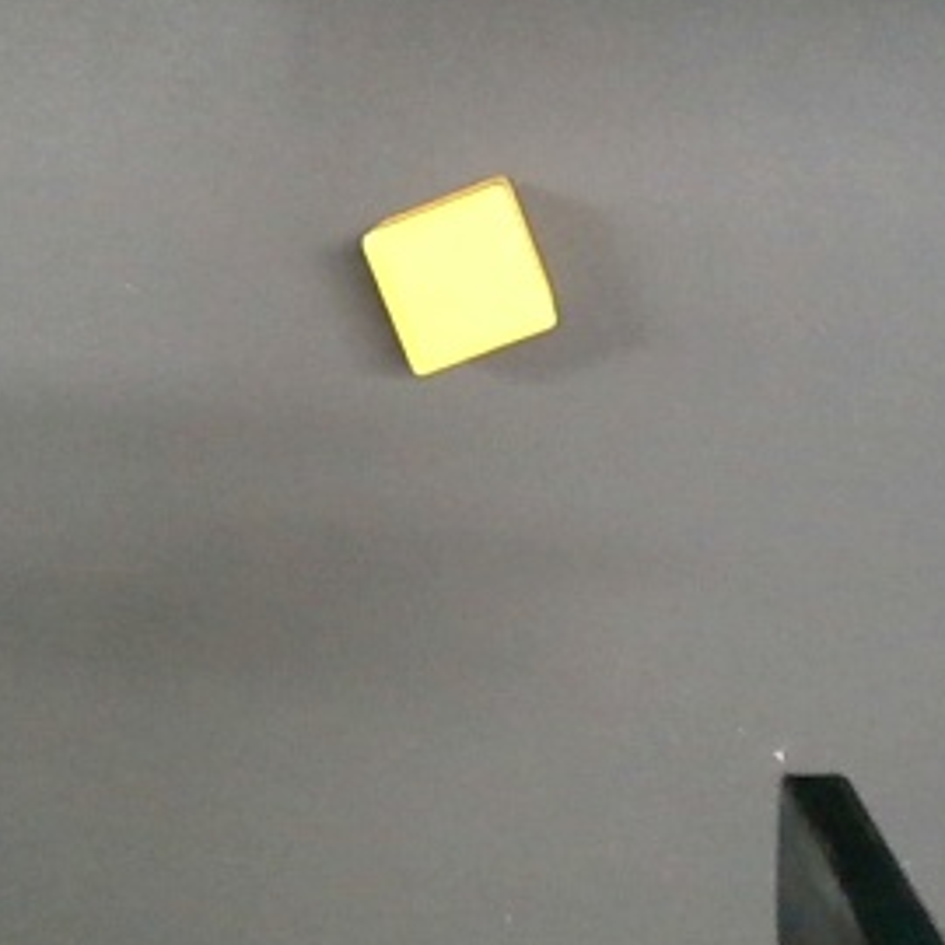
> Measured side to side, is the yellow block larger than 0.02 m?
yes
